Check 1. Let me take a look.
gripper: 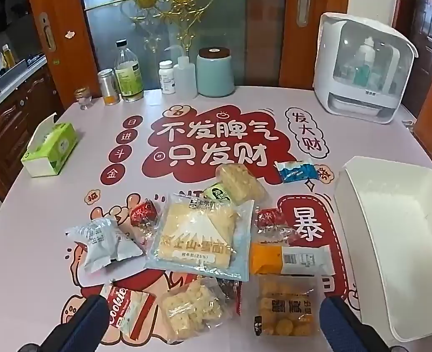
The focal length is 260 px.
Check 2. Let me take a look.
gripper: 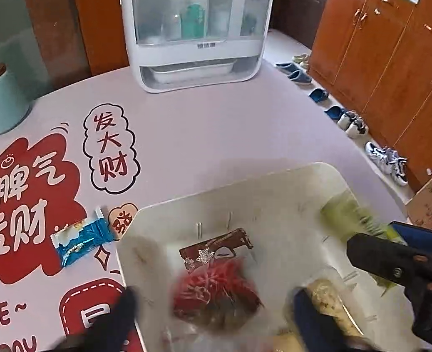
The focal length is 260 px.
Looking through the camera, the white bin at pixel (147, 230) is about 241mm away.
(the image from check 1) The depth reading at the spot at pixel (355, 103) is 623mm.
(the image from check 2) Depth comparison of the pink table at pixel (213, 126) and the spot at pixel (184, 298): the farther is the pink table at pixel (213, 126).
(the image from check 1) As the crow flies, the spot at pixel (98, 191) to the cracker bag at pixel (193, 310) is 311mm.
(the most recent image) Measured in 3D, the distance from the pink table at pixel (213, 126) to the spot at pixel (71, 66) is 400mm.
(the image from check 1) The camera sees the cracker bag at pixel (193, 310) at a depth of 276mm.
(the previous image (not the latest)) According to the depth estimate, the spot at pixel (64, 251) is 371mm from the camera.
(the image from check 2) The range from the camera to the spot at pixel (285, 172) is 258mm.
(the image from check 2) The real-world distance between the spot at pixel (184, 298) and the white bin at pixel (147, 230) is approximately 82mm.
